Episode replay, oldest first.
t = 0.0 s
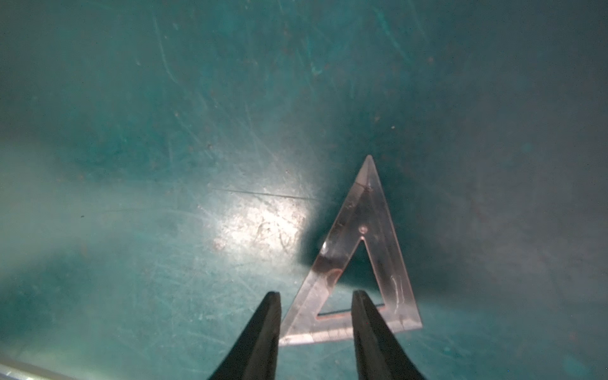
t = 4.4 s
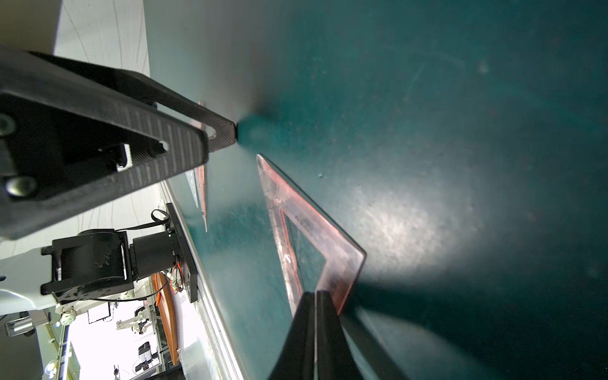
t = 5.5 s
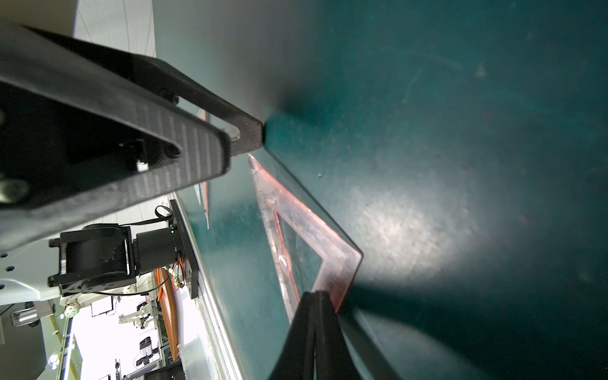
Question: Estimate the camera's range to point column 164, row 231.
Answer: 14.4 inches

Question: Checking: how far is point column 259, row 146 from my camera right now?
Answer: 5.3 inches

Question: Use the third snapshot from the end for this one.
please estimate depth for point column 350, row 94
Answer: 3.8 inches

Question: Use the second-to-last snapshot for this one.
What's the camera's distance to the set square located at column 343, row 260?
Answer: 3.6 inches

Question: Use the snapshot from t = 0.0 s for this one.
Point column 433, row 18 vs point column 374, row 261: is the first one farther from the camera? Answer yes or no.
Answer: No

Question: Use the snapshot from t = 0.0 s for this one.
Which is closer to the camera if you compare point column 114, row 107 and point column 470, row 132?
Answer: Point column 470, row 132

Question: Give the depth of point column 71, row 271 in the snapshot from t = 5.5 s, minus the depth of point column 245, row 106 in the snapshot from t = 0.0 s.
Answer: 6.5 inches

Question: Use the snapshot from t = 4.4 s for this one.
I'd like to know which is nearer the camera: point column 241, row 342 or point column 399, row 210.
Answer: Point column 399, row 210

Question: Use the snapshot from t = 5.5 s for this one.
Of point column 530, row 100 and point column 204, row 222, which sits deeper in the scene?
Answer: Point column 204, row 222

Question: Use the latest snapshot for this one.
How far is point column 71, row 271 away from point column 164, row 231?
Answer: 4.4 inches

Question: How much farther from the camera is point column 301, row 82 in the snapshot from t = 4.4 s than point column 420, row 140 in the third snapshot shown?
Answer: 1.4 inches

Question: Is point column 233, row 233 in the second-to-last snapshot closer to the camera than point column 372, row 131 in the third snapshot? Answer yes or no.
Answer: No

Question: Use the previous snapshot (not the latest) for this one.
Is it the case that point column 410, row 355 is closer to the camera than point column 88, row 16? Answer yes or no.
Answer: Yes

